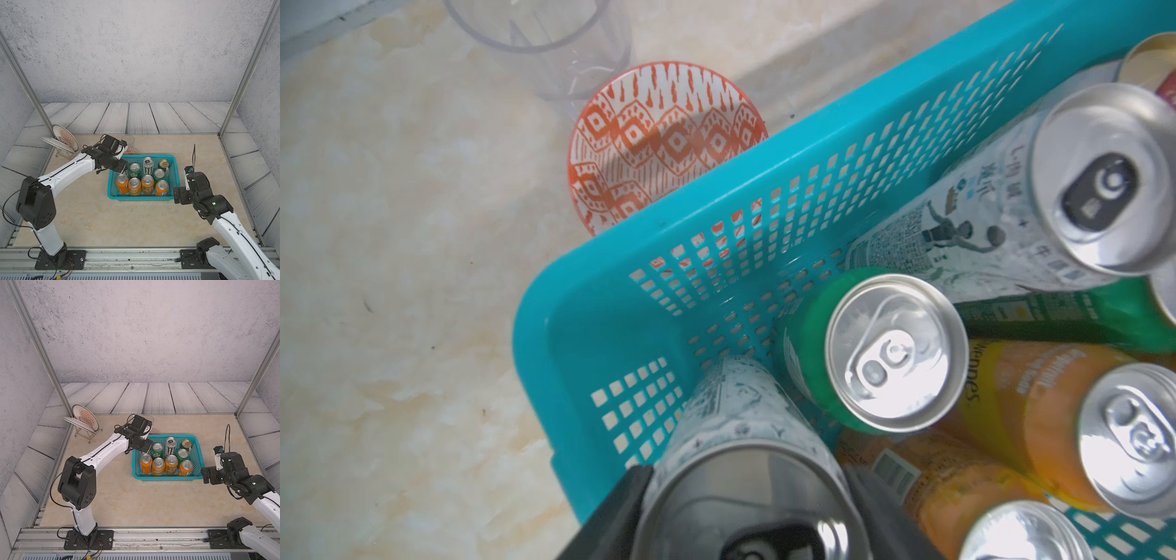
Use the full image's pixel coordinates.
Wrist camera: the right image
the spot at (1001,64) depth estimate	0.155 m
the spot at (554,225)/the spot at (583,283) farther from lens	the spot at (554,225)
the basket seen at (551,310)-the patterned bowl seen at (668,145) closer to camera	the basket
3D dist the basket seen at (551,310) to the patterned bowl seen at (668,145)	0.132 m
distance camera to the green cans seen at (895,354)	0.111 m
